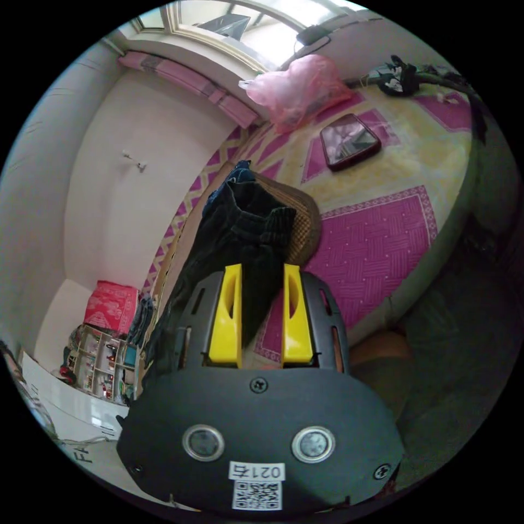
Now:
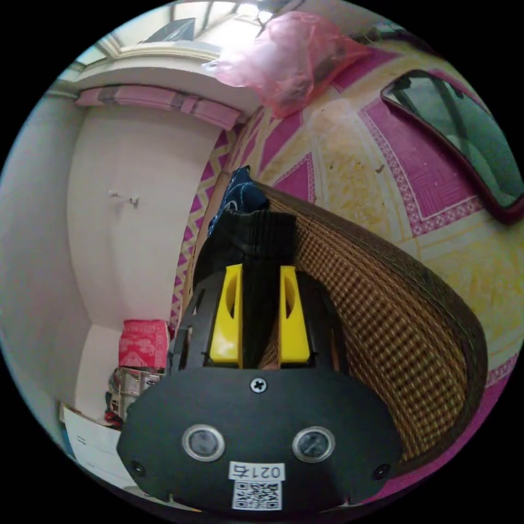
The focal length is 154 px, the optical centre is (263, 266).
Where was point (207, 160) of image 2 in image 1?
[217, 148]
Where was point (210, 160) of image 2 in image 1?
[220, 149]
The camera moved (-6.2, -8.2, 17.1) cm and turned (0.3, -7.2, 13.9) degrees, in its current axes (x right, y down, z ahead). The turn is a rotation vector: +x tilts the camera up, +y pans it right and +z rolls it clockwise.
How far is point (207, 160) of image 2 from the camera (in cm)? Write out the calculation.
Same point in image 1: (217, 148)
Lens distortion: too large to triangulate
Estimated depth ≈ 186.8 cm
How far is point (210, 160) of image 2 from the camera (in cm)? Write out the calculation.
Same point in image 1: (220, 149)
Lens distortion: too large to triangulate
Estimated depth ≈ 187.0 cm
